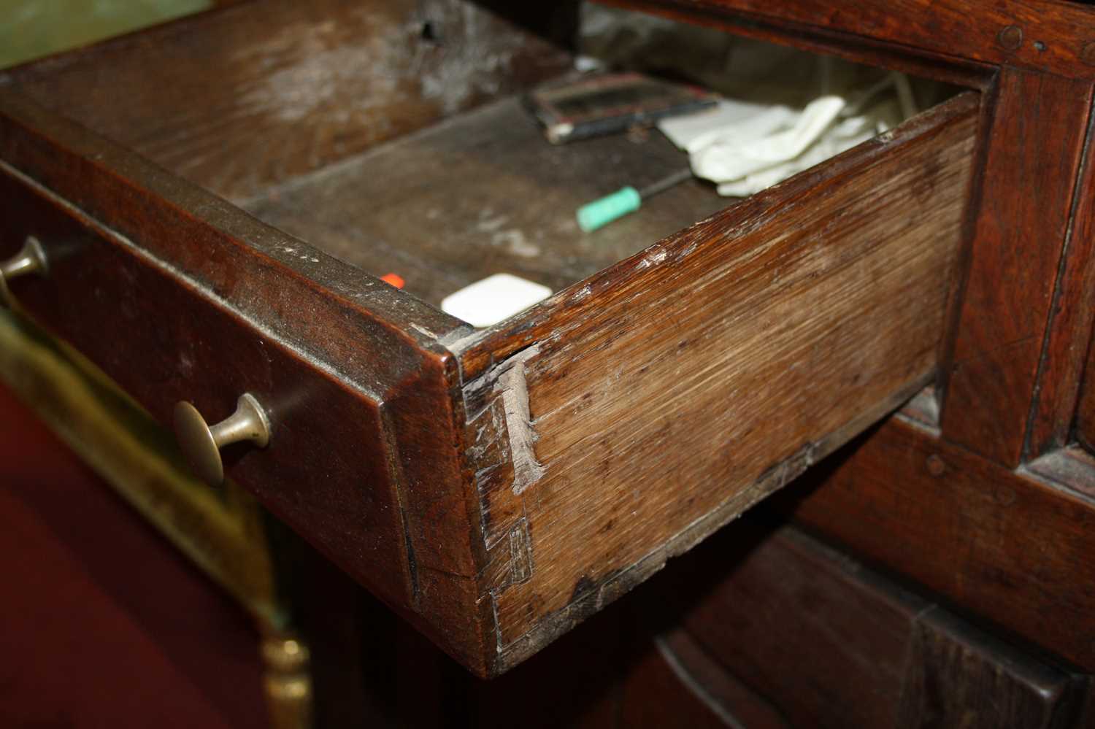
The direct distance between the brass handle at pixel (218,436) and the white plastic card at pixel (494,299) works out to 165 millimetres.
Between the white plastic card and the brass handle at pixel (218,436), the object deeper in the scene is the white plastic card.
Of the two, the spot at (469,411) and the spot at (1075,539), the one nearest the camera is the spot at (469,411).
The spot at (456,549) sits 620 millimetres from the camera.
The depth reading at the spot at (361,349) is 616 millimetres.
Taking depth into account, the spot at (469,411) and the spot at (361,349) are 50 millimetres apart.
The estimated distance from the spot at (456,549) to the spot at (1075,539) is 320 millimetres.
